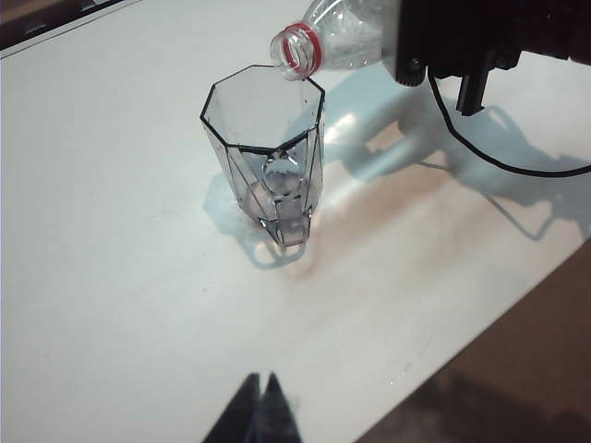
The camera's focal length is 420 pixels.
The approach-axis offset between the TCP and the bottle located at 337,36 is 22.8 cm.
In the eye-in-hand camera, the up/down gap between the gripper's aim and the bottle located at 337,36 is 5.3 cm up.
